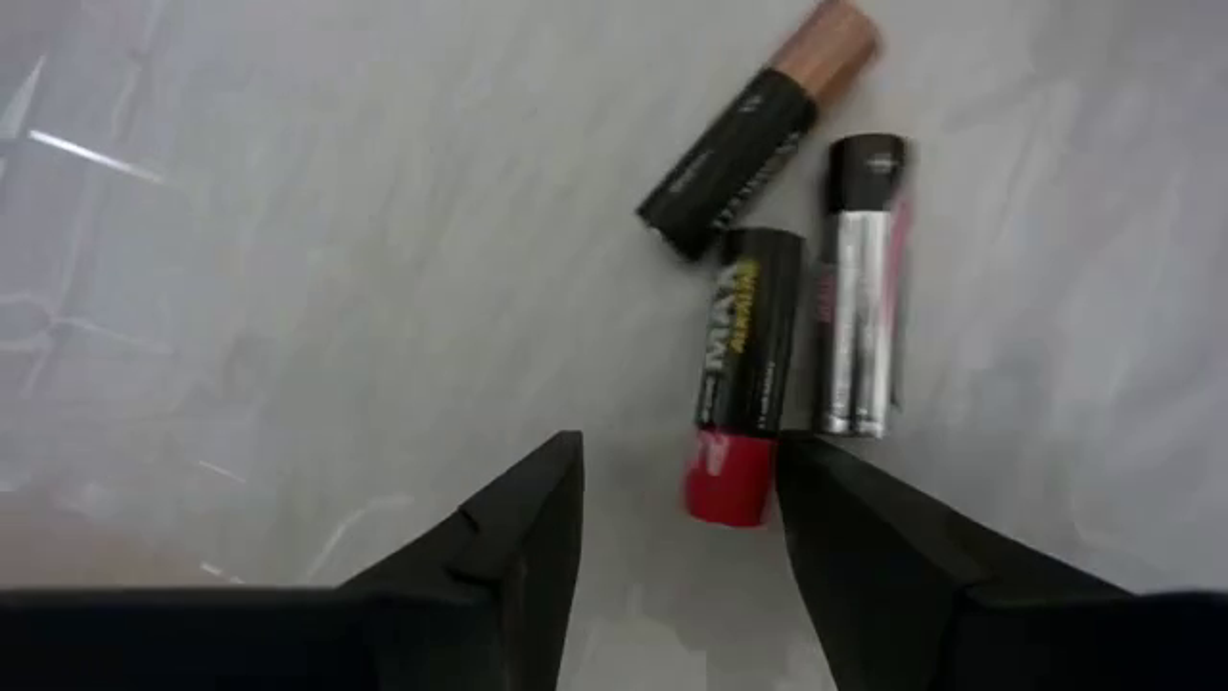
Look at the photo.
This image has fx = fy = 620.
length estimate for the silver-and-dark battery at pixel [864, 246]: 5 cm
